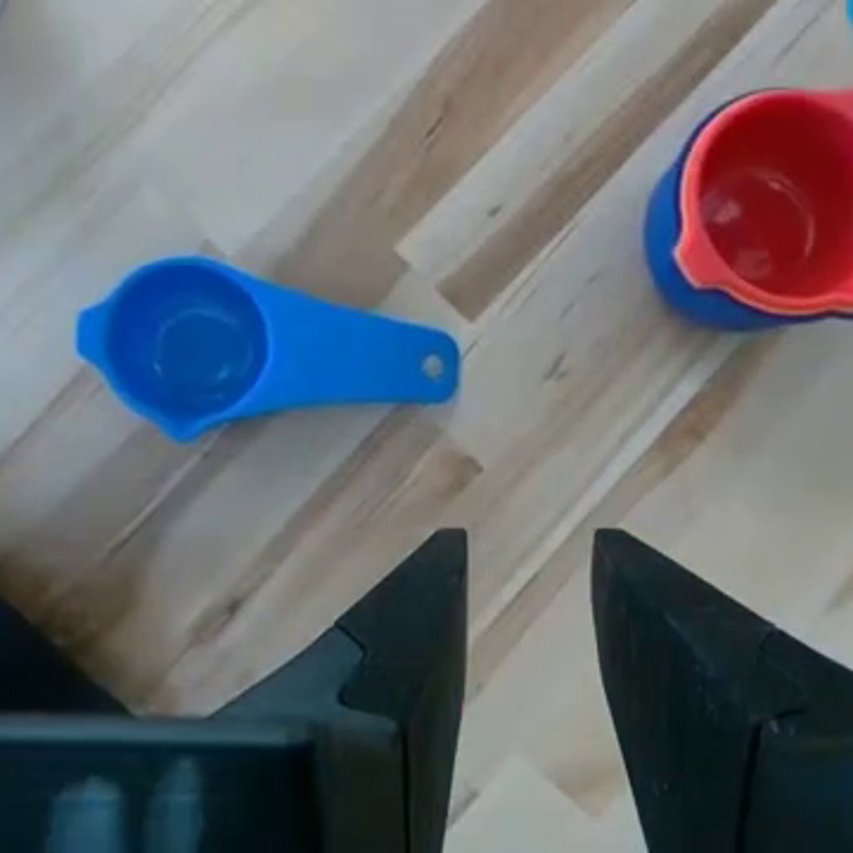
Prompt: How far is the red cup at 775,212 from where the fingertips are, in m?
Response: 0.26 metres

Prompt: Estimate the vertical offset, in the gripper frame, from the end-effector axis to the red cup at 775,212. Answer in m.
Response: up by 0.03 metres

